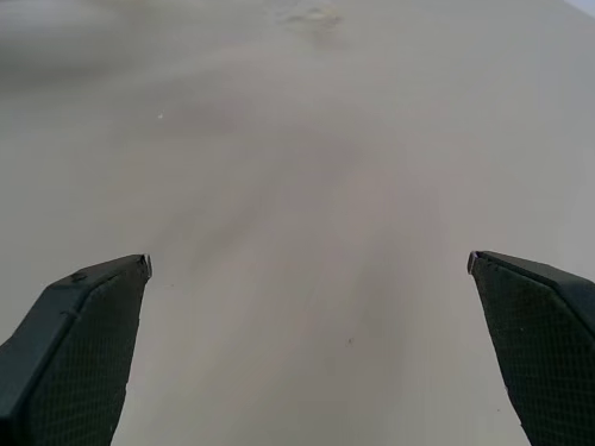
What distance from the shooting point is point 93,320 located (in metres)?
0.070

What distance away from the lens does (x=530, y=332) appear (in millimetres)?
79

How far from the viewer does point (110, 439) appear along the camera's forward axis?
0.077 m

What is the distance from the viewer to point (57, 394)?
0.197ft

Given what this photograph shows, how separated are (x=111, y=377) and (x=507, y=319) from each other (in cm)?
7.2

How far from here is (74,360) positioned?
0.064 m

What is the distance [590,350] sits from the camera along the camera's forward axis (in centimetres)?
6.4

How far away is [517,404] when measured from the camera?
0.273ft

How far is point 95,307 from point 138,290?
0.022 m

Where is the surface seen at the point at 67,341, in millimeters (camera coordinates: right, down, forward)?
(-31, 16, 62)

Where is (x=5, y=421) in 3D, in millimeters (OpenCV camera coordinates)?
(-34, 23, 52)

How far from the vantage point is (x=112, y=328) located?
78 millimetres

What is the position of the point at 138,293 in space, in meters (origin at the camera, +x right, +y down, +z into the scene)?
(-0.032, 0.014, 0.093)

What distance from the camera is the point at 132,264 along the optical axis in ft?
0.294
